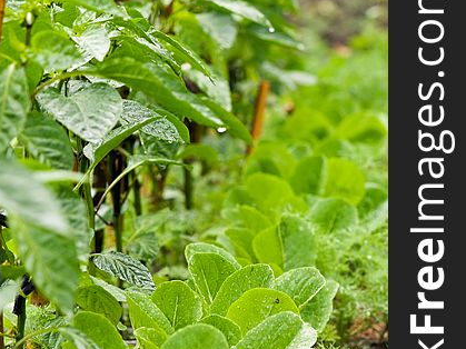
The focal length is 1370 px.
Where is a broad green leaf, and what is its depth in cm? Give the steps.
Position in the image: (159, 87)
Endpoints: (107, 59), (221, 121)
Apparent size = √((221 − 107)² + (121 − 59)²) = 130 px
Real size ≈ 12.2 cm
Depth = focal length × real size ÷ apparent size = 1370 × 12.2 ÷ 130 = 128.6 cm
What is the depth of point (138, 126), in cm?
141.3
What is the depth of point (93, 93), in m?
1.310
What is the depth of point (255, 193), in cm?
204.2
